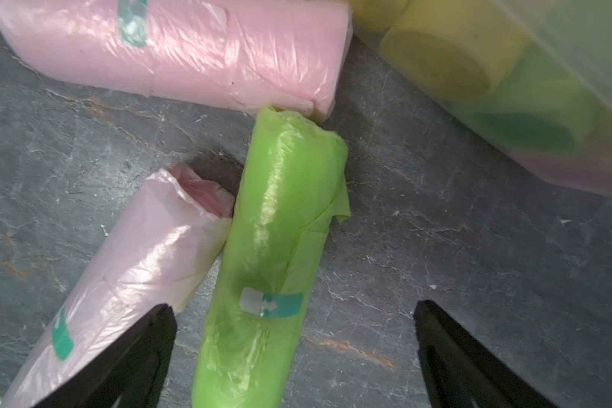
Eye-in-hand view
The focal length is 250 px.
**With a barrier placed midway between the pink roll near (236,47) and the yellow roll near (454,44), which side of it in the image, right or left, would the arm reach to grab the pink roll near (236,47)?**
Left.

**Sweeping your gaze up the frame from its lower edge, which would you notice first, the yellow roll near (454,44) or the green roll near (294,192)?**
The green roll.

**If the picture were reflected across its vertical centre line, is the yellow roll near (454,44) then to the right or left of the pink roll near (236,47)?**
Left.

